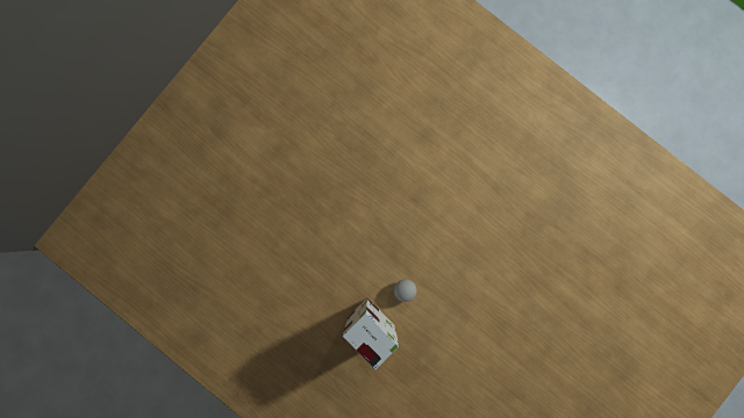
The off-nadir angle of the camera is 2 deg.
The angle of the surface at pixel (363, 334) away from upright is 90 deg.
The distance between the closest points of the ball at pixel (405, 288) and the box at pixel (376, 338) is 39 millimeters.
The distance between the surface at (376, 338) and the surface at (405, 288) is 138 millimeters.
